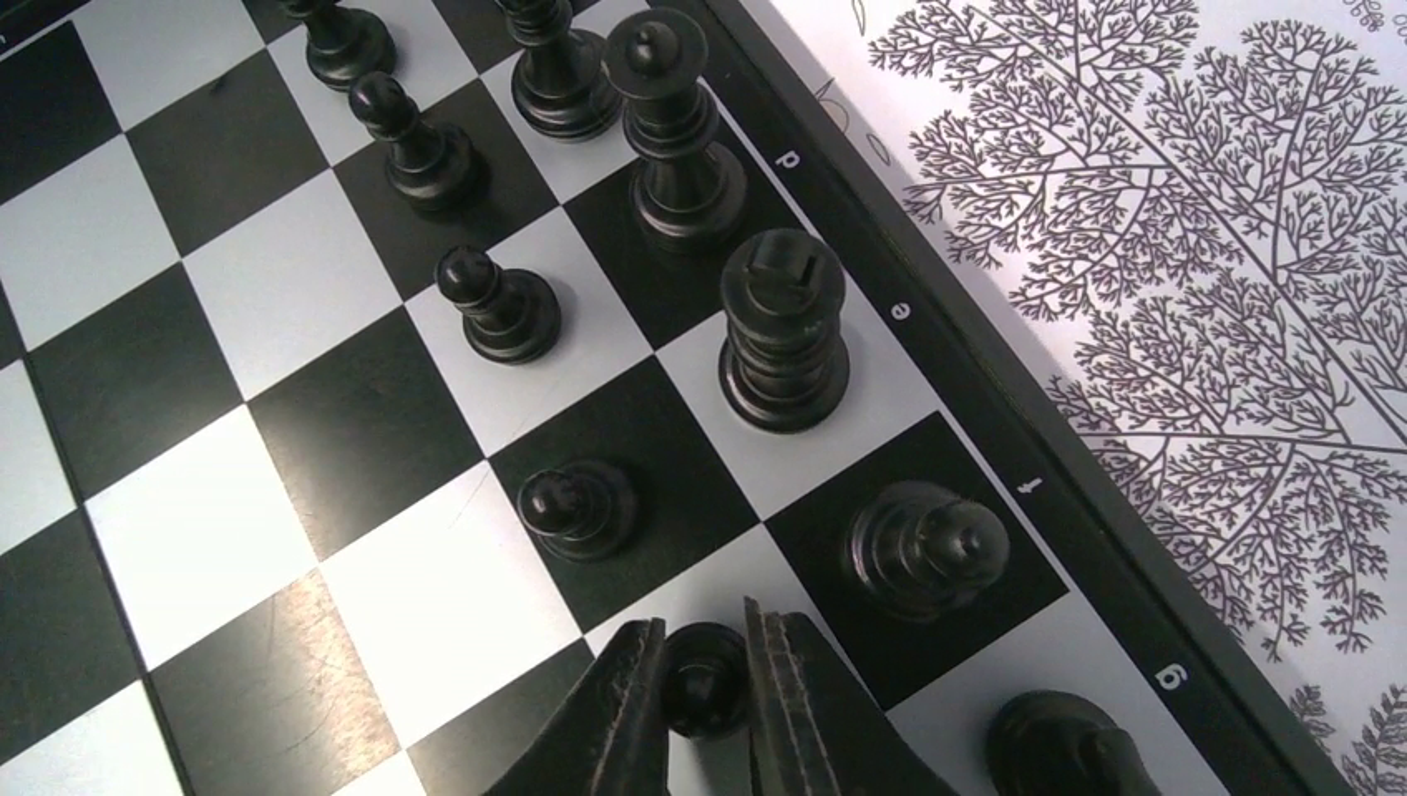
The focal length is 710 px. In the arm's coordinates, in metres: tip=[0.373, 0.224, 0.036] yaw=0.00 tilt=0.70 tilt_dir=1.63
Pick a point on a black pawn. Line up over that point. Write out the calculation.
Black pawn: pixel (704, 674)
Where the gripper would land: (721, 657)
Error right in the picture ≈ -0.002 m
Error up in the picture ≈ -0.002 m
Picture right, in the arm's axes = (cos(yaw), sin(yaw)) = (cos(0.00), sin(0.00)) = (1.000, 0.000)
Picture up, in the arm's axes = (-sin(yaw), cos(yaw)) = (0.000, 1.000)
Move = error right * picture right + error up * picture up = -0.002 * (1.000, 0.000) + (-0.002) * (0.000, 1.000) = (-0.002, -0.002) m
New position = tip + move = (0.373, 0.224) + (-0.002, -0.002) = (0.371, 0.222) m
Length of the move = sqrt((-0.002)^2 + (-0.002)^2) = 0.003 m
Lined up before moving (within 0.02 m)? 0.003 < 0.02, so yes
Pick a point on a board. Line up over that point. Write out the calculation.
Board: pixel (199, 498)
Where the gripper would land: (721, 657)
Error right in the picture ≈ -0.087 m
Error up in the picture ≈ 0.023 m
Picture right, in the arm's axes = (cos(yaw), sin(yaw)) = (cos(0.00), sin(0.00)) = (1.000, 0.000)
Picture up, in the arm's axes = (-sin(yaw), cos(yaw)) = (0.000, 1.000)
Move = error right * picture right + error up * picture up = -0.087 * (1.000, 0.000) + 0.023 * (0.000, 1.000) = (-0.087, 0.023) m
New position = tip + move = (0.373, 0.224) + (-0.087, 0.023) = (0.286, 0.247) m
Length of the move = sqrt((-0.087)^2 + 0.023^2) = 0.090 m
Lined up before moving (within 0.02 m)? 0.090 >= 0.02, so no
